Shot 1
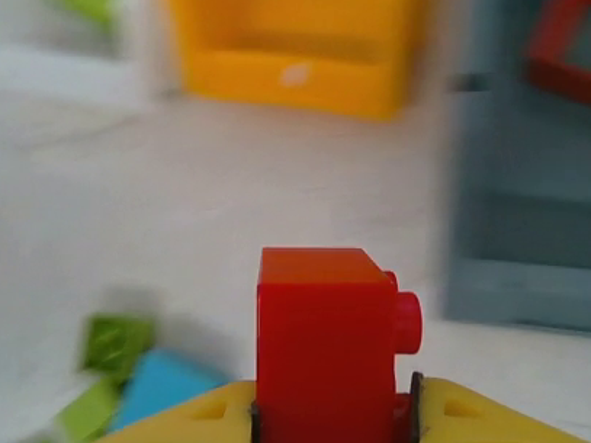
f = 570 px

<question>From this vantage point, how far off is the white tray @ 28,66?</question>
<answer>roughly 13.1 inches</answer>
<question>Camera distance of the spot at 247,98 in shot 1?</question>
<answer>roughly 12.0 inches</answer>
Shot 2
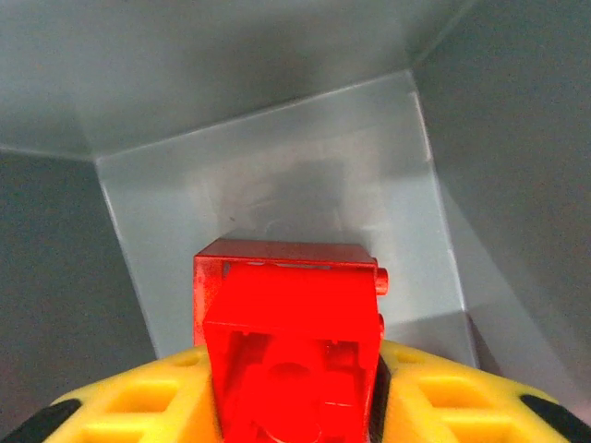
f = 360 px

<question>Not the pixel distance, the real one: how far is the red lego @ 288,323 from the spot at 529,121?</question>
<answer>roughly 2.7 inches</answer>
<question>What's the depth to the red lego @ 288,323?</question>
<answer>roughly 2.7 inches</answer>
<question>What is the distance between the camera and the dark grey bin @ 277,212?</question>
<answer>roughly 5.7 inches</answer>
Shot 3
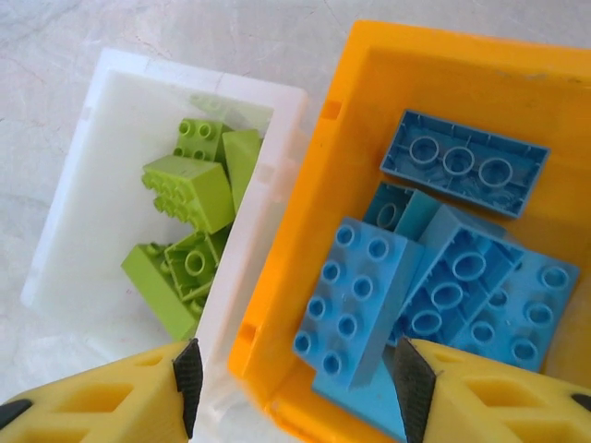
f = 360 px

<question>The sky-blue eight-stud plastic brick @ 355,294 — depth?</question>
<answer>roughly 5.5 inches</answer>
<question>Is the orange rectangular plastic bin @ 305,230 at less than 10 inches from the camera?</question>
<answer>yes</answer>
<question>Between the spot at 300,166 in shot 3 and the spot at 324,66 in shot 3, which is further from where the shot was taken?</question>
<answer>the spot at 324,66 in shot 3</answer>
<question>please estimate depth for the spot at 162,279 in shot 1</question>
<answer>roughly 13.0 inches</answer>
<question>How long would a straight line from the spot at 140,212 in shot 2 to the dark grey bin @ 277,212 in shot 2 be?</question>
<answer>roughly 2.2 inches</answer>
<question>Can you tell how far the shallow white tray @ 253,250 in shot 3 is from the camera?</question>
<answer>roughly 5.5 inches</answer>
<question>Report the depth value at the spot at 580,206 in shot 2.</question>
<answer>roughly 2.8 inches</answer>
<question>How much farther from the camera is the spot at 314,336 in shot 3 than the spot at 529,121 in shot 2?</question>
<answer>2.7 inches</answer>
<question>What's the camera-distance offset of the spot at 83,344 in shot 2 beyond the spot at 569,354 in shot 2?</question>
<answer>roughly 1.0 inches</answer>
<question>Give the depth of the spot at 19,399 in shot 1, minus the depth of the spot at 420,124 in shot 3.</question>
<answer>6.6 inches</answer>
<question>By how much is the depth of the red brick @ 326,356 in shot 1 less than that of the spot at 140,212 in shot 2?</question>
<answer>2.6 inches</answer>
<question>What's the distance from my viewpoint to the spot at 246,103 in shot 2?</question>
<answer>roughly 5.0 inches</answer>
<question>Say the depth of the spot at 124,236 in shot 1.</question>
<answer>roughly 13.4 inches</answer>
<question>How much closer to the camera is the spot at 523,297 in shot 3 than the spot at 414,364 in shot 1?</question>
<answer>5.3 inches</answer>
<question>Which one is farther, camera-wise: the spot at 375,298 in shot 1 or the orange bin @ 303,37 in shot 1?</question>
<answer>the orange bin @ 303,37 in shot 1</answer>
